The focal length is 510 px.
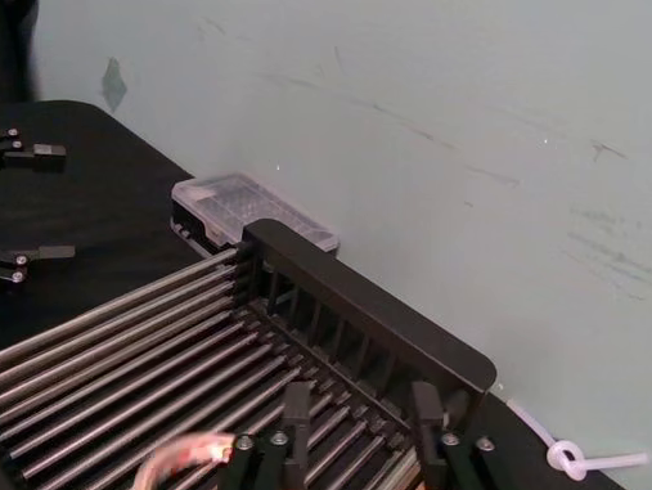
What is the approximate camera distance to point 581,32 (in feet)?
0.965

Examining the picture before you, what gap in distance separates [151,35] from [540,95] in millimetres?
488

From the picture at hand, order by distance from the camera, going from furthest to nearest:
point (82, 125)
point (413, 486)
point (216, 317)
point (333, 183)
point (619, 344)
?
point (82, 125) > point (333, 183) > point (216, 317) > point (619, 344) > point (413, 486)

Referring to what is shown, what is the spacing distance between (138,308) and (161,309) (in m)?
0.020

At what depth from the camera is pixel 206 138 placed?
600 millimetres

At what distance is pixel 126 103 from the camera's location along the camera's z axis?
71.9 cm

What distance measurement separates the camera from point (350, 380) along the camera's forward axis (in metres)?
0.378

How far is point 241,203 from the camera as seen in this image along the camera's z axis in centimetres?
50.3

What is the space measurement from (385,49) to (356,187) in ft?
0.394

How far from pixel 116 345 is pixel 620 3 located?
0.372m

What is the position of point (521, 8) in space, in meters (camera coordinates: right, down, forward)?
(0.123, -0.149, 0.314)

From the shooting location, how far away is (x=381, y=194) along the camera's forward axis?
440 mm

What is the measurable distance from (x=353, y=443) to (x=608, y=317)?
0.194m

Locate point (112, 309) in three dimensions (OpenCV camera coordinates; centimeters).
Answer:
(-13.5, 4.1, 32.3)

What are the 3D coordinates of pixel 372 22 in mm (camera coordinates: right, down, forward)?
(36, -173, 394)

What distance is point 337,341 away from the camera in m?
0.371

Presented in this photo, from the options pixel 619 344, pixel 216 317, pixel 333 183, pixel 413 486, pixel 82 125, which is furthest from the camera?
pixel 82 125

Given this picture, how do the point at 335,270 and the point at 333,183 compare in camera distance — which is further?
the point at 333,183

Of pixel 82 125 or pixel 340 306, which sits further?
pixel 82 125

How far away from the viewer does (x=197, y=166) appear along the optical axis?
630mm

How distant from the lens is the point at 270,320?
1.371 feet

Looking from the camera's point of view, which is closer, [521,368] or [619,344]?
[619,344]

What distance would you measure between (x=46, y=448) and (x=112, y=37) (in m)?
0.567
